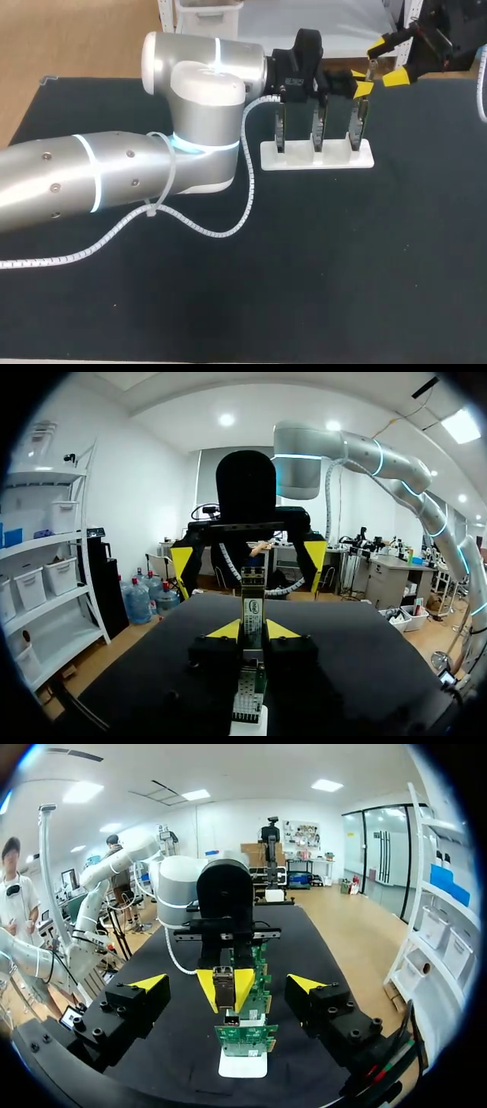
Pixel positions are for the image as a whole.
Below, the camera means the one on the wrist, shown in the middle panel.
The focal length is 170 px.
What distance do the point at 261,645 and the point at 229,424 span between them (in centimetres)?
269.1

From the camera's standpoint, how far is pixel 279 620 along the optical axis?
1.421 feet

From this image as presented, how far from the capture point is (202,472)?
9.674 ft

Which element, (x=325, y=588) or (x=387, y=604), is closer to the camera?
(x=387, y=604)

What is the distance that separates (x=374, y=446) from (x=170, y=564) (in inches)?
80.56

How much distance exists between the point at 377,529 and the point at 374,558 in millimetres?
1336

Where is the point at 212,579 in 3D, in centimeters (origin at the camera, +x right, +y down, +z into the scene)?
(-58.4, 48.2, 307.9)

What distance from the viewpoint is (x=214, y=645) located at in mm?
70

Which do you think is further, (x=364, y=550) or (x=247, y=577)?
(x=364, y=550)

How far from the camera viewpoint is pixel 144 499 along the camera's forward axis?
6.530 feet

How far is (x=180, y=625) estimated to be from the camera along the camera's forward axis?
0.390 meters

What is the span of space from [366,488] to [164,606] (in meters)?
3.625

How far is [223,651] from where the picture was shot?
0.064m

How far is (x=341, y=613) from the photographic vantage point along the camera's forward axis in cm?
44.5

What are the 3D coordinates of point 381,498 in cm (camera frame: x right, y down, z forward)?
(264.6, -111.3, 224.9)

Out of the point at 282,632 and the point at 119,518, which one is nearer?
the point at 282,632

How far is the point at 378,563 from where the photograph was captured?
1426 millimetres

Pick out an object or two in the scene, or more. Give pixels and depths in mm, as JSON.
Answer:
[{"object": "module", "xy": [252, 603], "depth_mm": 99}, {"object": "card", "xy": [247, 697], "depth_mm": 113}]
